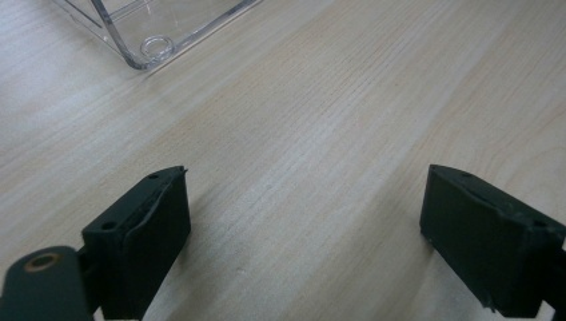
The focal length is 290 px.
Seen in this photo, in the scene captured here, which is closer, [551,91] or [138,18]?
[551,91]

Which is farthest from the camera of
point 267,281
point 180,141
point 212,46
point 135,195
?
point 212,46

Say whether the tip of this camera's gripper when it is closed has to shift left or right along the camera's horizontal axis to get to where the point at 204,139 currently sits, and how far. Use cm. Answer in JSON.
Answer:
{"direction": "left", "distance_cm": 4.3}

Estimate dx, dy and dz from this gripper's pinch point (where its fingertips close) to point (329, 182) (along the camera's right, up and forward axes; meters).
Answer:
(0.008, -0.002, 0.000)

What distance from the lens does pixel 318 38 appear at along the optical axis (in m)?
0.15

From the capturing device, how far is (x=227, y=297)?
0.09 meters

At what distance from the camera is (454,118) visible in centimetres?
12.8

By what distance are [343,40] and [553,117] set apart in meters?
0.10

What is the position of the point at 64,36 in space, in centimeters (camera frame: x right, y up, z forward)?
(-11.7, 6.7, 15.5)

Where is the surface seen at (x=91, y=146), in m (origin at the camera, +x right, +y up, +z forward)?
(-0.080, 0.006, 0.120)

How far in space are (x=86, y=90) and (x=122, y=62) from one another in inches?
0.88

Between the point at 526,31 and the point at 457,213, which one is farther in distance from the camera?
the point at 526,31

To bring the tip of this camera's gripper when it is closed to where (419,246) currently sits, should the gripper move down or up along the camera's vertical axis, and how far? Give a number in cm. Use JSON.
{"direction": "down", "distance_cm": 2.4}

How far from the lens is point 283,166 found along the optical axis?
0.12m

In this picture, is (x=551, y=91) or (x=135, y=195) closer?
(x=135, y=195)

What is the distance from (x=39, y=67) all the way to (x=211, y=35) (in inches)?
3.41

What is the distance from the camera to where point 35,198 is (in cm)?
10.8

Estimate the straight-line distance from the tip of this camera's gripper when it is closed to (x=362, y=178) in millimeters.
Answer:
21

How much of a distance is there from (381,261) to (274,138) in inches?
2.45

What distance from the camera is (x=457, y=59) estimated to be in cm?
14.8

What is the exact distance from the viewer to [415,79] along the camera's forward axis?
14.0 cm

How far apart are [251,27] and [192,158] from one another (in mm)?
85

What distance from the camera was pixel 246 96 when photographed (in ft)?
0.44

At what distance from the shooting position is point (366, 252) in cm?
10.0

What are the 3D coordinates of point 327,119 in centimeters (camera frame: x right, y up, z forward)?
(2.0, 1.8, 12.8)

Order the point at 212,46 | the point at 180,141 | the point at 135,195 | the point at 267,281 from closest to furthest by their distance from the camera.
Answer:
the point at 135,195 → the point at 267,281 → the point at 180,141 → the point at 212,46

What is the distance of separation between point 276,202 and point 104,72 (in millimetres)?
109
